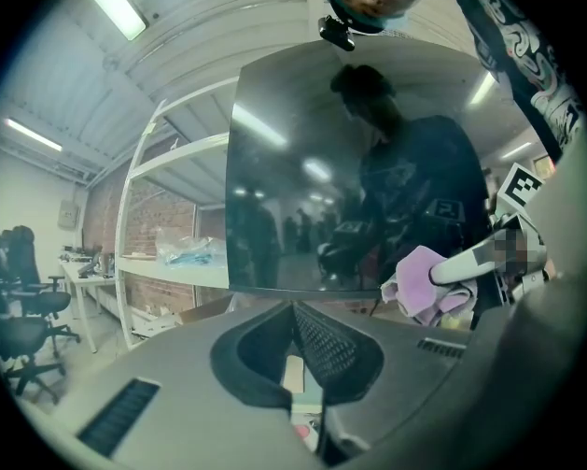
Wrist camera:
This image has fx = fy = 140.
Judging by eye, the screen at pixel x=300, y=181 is 25 centimetres from the camera.
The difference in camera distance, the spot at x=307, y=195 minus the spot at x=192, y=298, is -78 centimetres.
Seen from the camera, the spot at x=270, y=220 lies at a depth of 26 centimetres.
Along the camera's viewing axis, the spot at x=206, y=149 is 41 centimetres out.
